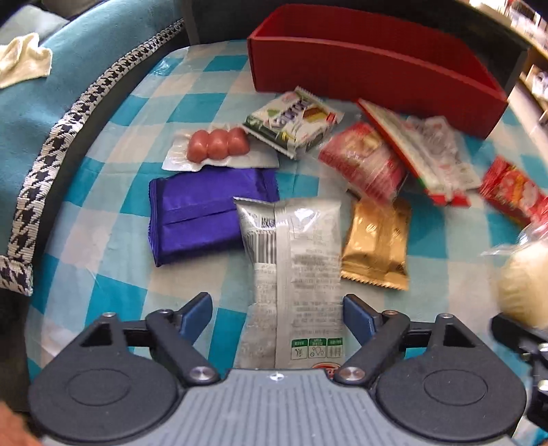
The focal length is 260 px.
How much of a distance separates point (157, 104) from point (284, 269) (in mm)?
261

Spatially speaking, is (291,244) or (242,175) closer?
(291,244)

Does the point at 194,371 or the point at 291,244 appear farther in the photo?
the point at 291,244

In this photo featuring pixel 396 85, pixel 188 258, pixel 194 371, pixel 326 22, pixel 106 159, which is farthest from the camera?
pixel 326 22

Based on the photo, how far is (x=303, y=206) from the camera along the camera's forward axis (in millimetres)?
156

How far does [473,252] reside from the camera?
0.545 ft

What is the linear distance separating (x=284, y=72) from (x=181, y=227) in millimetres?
176

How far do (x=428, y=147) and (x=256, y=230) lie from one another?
18.4 centimetres

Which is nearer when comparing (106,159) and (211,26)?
(106,159)

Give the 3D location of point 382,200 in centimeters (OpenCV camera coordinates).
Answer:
(7.2, -2.6, 16.2)

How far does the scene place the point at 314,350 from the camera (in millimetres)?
134

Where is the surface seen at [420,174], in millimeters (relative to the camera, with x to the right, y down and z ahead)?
(100, -45, 153)

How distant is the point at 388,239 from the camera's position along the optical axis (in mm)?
165

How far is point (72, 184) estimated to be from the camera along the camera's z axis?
7.90 inches

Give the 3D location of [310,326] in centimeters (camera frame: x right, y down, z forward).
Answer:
(2.0, 4.9, 13.6)

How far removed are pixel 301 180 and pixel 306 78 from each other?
112mm

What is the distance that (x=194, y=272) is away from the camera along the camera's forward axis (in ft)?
0.561

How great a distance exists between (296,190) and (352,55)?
0.138m

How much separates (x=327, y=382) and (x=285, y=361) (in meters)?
0.082

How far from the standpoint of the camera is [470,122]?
7.89 inches

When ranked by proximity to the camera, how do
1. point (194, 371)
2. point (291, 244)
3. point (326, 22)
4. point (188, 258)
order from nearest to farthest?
point (194, 371)
point (291, 244)
point (188, 258)
point (326, 22)

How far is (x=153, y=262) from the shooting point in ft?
0.573

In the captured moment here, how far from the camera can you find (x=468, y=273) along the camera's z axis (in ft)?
0.524
